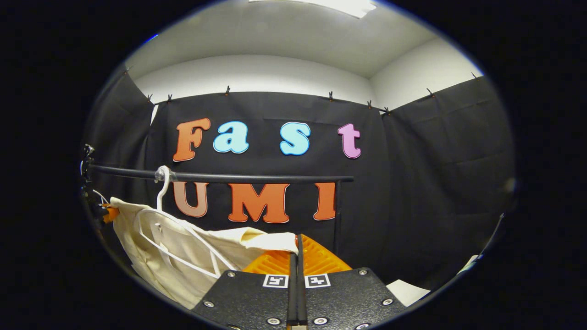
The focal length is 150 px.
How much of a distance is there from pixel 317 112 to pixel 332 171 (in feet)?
1.703

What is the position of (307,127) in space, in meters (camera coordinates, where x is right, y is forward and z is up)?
(0.090, 0.997, 0.328)

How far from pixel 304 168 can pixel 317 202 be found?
0.272m

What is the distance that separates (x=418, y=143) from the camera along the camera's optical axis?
822 millimetres

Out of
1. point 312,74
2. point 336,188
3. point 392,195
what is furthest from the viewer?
point 312,74

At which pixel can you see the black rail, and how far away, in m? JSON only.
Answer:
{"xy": [220, 177], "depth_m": 0.271}

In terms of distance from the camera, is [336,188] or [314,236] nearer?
[336,188]

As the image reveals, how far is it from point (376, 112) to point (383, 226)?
1183 millimetres

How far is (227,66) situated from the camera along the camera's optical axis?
103.4 centimetres

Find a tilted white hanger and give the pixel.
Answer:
(183,238)

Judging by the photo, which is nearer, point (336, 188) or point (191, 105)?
point (336, 188)

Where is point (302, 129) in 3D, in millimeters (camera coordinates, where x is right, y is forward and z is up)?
(57, 988, 301)

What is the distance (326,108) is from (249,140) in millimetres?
659

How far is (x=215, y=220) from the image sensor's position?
0.823 metres

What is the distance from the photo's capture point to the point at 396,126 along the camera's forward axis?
3.484ft

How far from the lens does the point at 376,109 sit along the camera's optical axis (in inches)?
45.60

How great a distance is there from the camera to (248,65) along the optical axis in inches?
43.36

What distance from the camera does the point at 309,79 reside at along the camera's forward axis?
124.7cm

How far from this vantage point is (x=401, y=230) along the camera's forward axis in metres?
0.875
